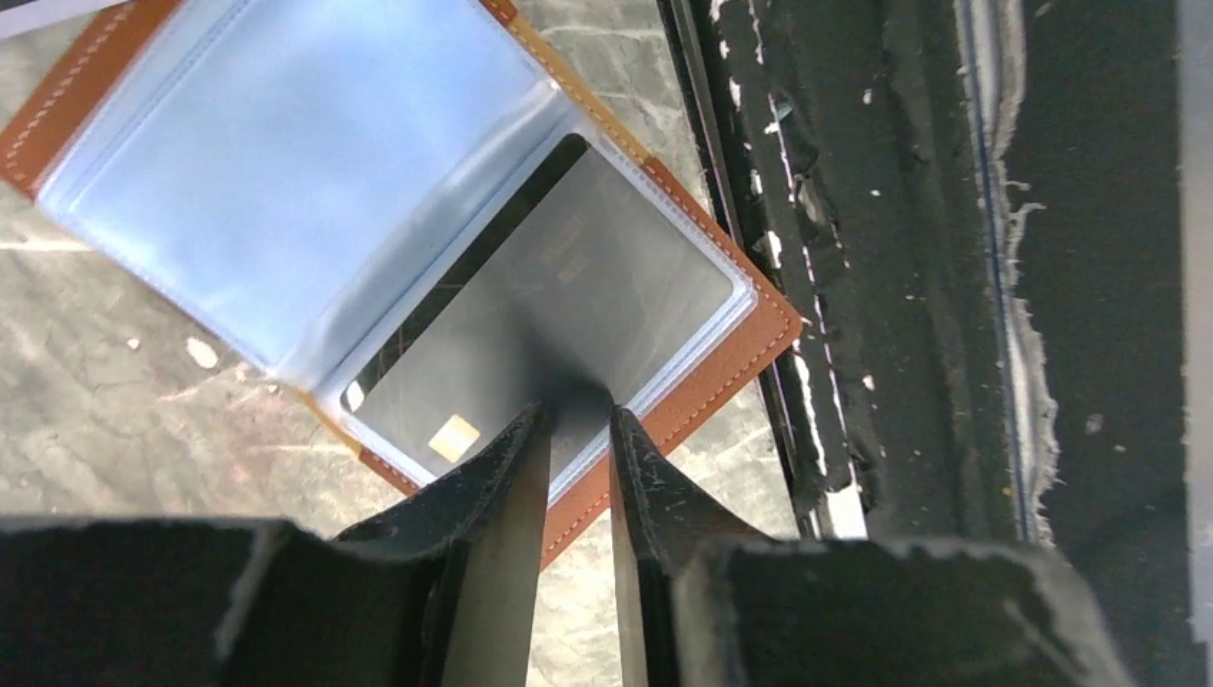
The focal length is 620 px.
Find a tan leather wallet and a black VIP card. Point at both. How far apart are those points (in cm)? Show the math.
Tan leather wallet: at (73, 103), depth ≈ 12.8 cm
Black VIP card: at (578, 292), depth ≈ 14.5 cm
Difference in the image plane ≈ 11.1 cm
Depth difference = 14.5 - 12.8 = 1.7 cm
Straight-line distance = sqrt(difference in the image plane^2 + depth difference^2) = sqrt(11.1^2 + 1.7^2) = 11.2 cm
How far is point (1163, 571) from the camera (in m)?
0.211
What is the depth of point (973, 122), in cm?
15.9
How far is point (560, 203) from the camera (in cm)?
13.9
